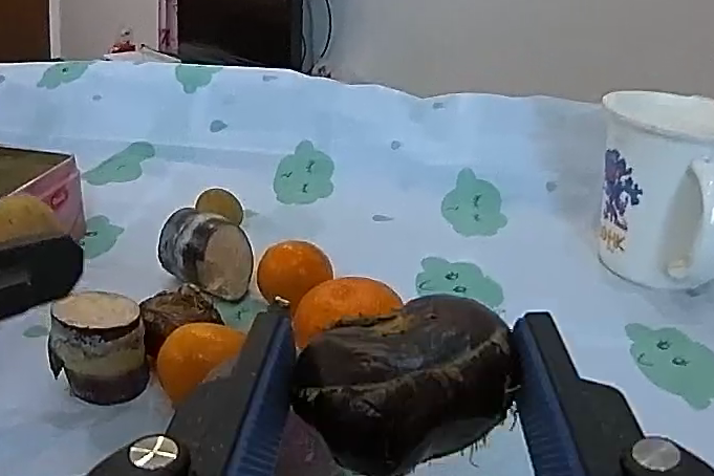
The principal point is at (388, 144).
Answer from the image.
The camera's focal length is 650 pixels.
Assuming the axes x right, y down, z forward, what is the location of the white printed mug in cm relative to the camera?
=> (14.3, 1.8, 32.1)
